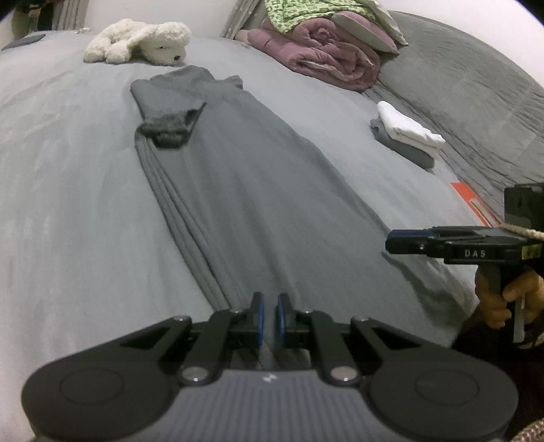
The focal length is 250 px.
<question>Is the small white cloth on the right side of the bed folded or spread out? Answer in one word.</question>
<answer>Folded</answer>
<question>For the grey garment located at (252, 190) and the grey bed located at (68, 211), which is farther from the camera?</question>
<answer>The grey garment.</answer>
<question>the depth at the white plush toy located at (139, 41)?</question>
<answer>~15.3 inches.</answer>
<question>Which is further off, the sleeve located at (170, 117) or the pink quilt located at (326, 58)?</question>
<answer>The pink quilt.</answer>
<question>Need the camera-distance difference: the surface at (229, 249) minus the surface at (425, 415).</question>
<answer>~5.7 inches.</answer>
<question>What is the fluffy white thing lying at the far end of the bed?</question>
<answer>a plush toy</answer>
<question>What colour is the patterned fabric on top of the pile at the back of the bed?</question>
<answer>It is green.</answer>
